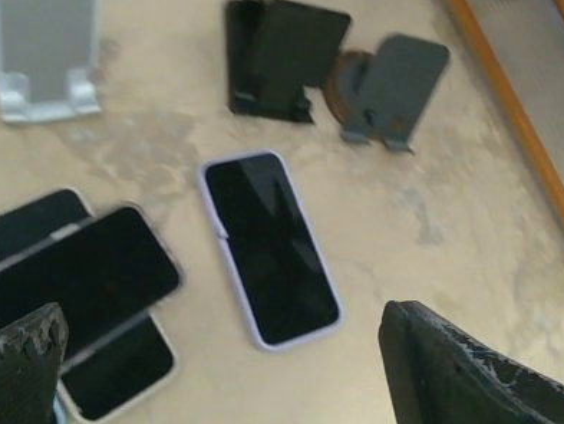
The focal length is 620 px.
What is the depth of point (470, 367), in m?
0.103
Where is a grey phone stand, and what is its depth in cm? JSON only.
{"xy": [36, 12], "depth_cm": 38.1}
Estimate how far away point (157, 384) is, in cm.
40.0
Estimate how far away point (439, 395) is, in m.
0.117
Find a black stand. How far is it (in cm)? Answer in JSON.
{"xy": [286, 33], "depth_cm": 46.3}
